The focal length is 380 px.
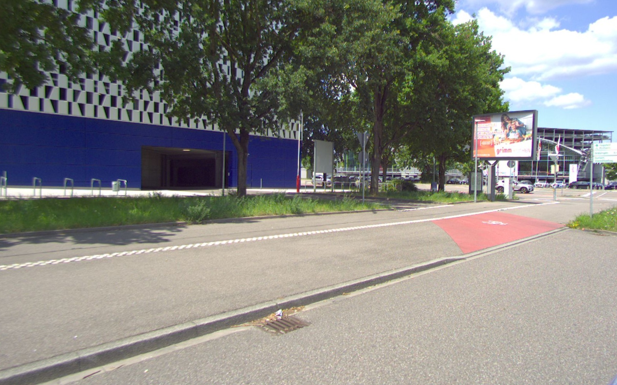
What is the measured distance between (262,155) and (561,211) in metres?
24.2

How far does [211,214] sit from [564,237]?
9901 mm

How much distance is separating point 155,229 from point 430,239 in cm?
664

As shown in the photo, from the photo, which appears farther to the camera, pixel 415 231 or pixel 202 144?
pixel 202 144

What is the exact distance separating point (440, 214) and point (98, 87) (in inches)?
885

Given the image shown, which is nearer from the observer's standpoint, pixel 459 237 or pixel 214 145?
pixel 459 237

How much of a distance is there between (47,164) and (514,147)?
27.9 m

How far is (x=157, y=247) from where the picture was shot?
7343mm

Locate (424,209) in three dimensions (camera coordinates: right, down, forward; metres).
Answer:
(5.05, 0.71, 16.45)

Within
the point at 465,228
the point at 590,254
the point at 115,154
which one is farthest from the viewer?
the point at 115,154

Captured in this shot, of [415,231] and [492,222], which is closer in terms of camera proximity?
[415,231]

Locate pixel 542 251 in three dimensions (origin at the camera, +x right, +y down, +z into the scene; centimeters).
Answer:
(519, 127, 831)

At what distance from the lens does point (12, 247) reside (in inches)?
269

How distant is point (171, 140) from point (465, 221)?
74.3ft

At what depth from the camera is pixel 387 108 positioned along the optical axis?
2803 cm

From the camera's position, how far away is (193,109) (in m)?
17.2

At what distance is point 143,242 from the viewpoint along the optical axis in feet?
25.0

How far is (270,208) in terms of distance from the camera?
1232 centimetres

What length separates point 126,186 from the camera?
2670 cm

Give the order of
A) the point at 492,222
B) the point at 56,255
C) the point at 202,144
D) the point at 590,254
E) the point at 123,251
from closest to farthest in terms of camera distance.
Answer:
the point at 56,255 < the point at 123,251 < the point at 590,254 < the point at 492,222 < the point at 202,144

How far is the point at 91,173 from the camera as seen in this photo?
2505 cm

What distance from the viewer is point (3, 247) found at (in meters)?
6.86

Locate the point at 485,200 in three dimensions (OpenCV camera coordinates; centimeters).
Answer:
(1064, 46, 2265)
